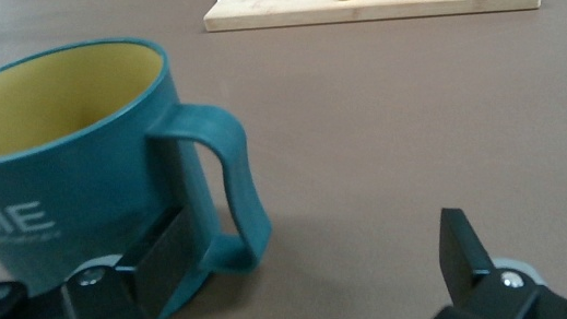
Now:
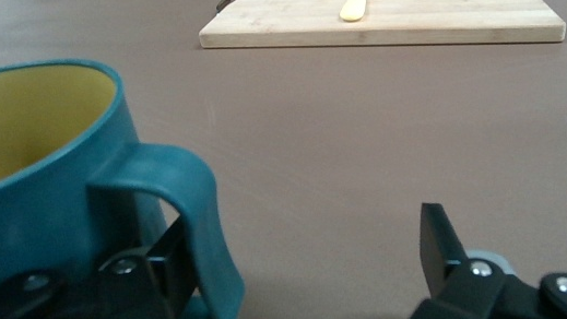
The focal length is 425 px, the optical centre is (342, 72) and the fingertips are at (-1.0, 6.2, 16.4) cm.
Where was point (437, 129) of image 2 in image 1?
[429, 92]
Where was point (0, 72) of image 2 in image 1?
[54, 52]
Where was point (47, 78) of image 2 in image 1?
[99, 54]
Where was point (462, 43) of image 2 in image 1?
[448, 14]
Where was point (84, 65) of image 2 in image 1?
[131, 42]
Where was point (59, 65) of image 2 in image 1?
[108, 43]
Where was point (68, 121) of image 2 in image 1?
[121, 89]
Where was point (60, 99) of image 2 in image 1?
[110, 73]
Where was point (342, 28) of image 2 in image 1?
[336, 6]
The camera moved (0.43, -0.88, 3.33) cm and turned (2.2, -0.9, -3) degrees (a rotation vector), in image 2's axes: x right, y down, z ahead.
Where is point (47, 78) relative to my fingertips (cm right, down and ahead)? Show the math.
Match in image 1: (99, 54)
Lens distortion: small
Without the rotation = (99, 54) rotated by (-2.2, 0.9, 3) degrees = (109, 58)
Parallax in x = 109 - 47 = 62 px
Pixels from centre = 109 - 342 = -233 px
Depth = (focal length * move right - pixels from centre * move ahead) / parallax = (425 * 0.43 - (-233) * 3.33) / 62 = (182.75 - (-775.89)) / 62 = 958.64 / 62 = 15.5 cm
Right of the camera = (x - centre x) * depth / focal length = (47 - 342) * 15.5 / 425 = -10.8 cm
Down from the camera = (y - centre y) * depth / focal length = (78 - 72) * 15.5 / 425 = 0.2 cm
From the fingertips = (right, down, depth) - fingertips = (-10.8, 0.2, 15.5) - (-1.0, 6.2, 16.4) = (-9.8, -6.0, -0.9) cm
Is that point where the fingertips would close? no
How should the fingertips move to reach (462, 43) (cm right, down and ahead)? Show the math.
Match in image 1: (448, 14)
Lens distortion: small
Without the rotation = (448, 14) rotated by (-2.2, 0.9, 3) degrees = (457, 36)
Parallax in y = 36 - 43 = -7 px, too small to triangulate
Depth: about 37.4 cm
Right of the camera = (x - centre x) * depth / focal length = (462 - 342) * 37.4 / 425 = 10.6 cm
Down from the camera = (y - centre y) * depth / focal length = (43 - 72) * 37.4 / 425 = -2.6 cm
From the fingertips = (right, down, depth) - fingertips = (10.6, -2.6, 37.4) - (-1.0, 6.2, 16.4) = (11.6, -8.8, 21.0) cm
Is that point where the fingertips would close? no
